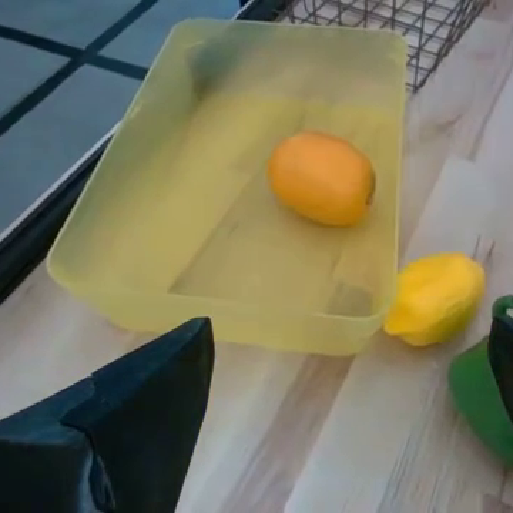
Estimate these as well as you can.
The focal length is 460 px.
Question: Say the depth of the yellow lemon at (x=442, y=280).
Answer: Roughly 10.3 inches

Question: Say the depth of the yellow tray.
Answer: Roughly 13.0 inches

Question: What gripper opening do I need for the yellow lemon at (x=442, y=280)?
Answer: Roughly 1.9 inches

